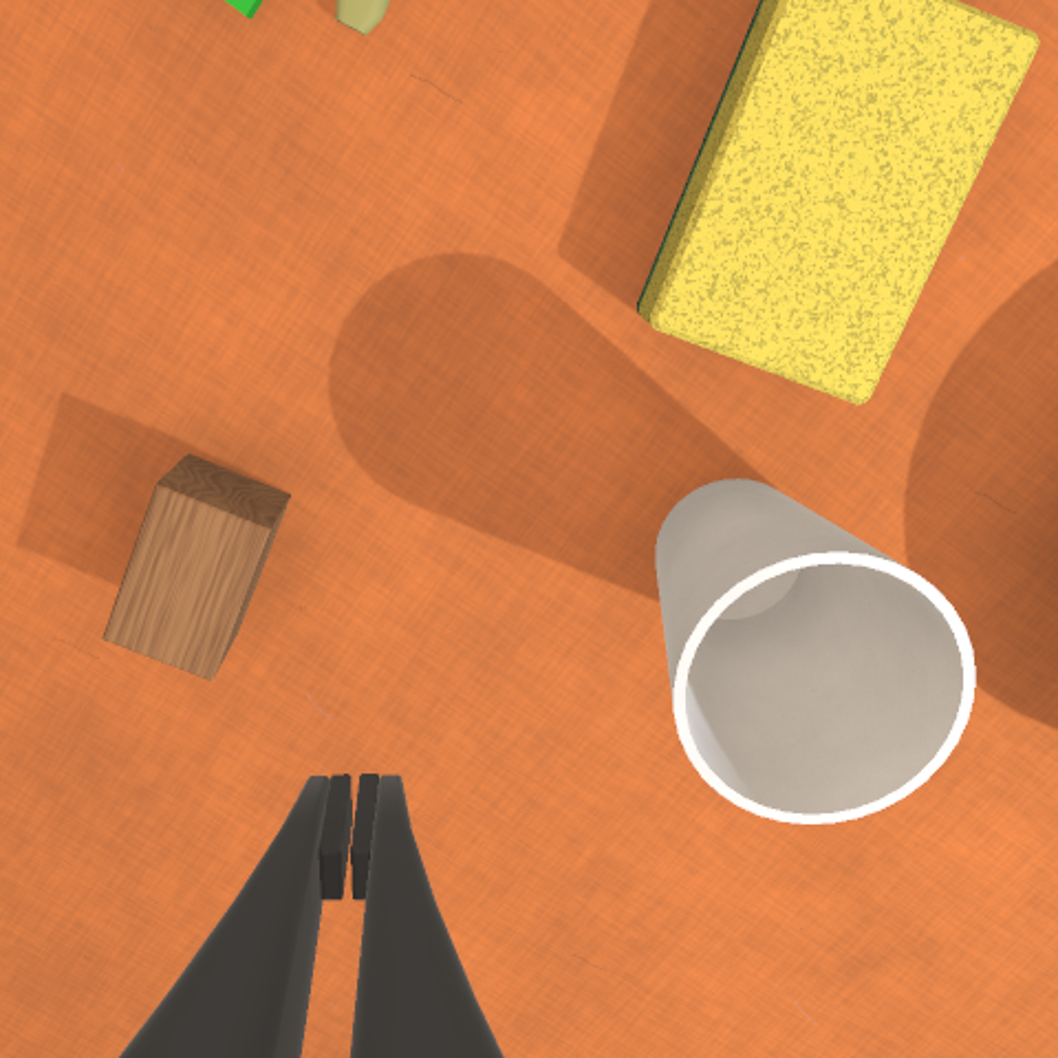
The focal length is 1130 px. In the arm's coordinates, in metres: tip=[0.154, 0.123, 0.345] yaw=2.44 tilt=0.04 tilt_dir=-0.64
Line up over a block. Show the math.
Block: pixel (195, 565)
Spot straight below the gripper: (441, 388)
Error right in the picture ≈ -0.076 m
Error up in the picture ≈ -0.049 m
Picture right, in the arm's axes = (cos(yaw), sin(yaw)) = (cos(2.44), sin(2.44)) = (-0.764, 0.645)
Picture up, in the arm's axes = (-sin(yaw), cos(yaw)) = (-0.645, -0.764)
Move = error right × picture right + error up × picture up = -0.076 × (-0.764, 0.645) + (-0.049) × (-0.645, -0.764) = (0.090, -0.012) m
New position = tip + move = (0.154, 0.123) + (0.090, -0.012) = (0.244, 0.111) m
Length of the move = √(0.090² + (-0.012)²) = 0.091 m
Lined up before the move (within 0.02 m)? 0.091 ≥ 0.02, so no
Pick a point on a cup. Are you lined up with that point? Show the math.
Cup: pixel (805, 657)
Spot straight below the gripper: (441, 388)
Error right in the picture ≈ 0.117 m
Error up in the picture ≈ -0.080 m
Picture right, in the arm's axes = (cos(yaw), sin(yaw)) = (cos(2.44), sin(2.44)) = (-0.764, 0.645)
Picture up, in the arm's axes = (-sin(yaw), cos(yaw)) = (-0.645, -0.764)
Move = error right × picture right + error up × picture up = 0.117 × (-0.764, 0.645) + (-0.080) × (-0.645, -0.764) = (-0.038, 0.137) m
New position = tip + move = (0.154, 0.123) + (-0.038, 0.137) = (0.116, 0.260) m
Length of the move = √((-0.038)² + 0.137²) = 0.142 m
Lined up (within 0.02 m)? 0.142 ≥ 0.02, so no
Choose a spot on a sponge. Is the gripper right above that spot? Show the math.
Sponge: pixel (832, 181)
Spot straight below the gripper: (441, 388)
Error right in the picture ≈ 0.115 m
Error up in the picture ≈ 0.066 m
Picture right, in the arm's axes = (cos(yaw), sin(yaw)) = (cos(2.44), sin(2.44)) = (-0.764, 0.645)
Picture up, in the arm's axes = (-sin(yaw), cos(yaw)) = (-0.645, -0.764)
Move = error right × picture right + error up × picture up = 0.115 × (-0.764, 0.645) + 0.066 × (-0.645, -0.764) = (-0.130, 0.024) m
New position = tip + move = (0.154, 0.123) + (-0.130, 0.024) = (0.024, 0.147) m
Length of the move = √((-0.130)² + 0.024²) = 0.132 m
Lined up (within 0.02 m)? 0.132 ≥ 0.02, so no
